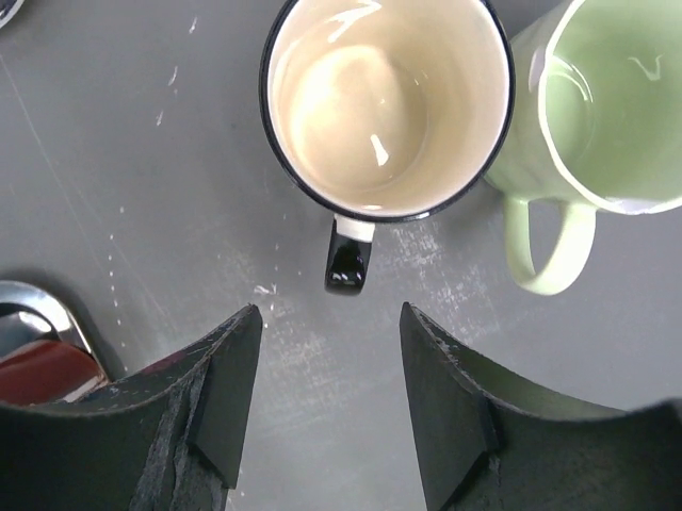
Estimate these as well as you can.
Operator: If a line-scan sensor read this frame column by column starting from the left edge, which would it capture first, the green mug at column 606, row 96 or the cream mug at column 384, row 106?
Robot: the cream mug
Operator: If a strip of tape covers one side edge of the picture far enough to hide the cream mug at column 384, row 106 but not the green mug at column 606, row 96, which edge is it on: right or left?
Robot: left
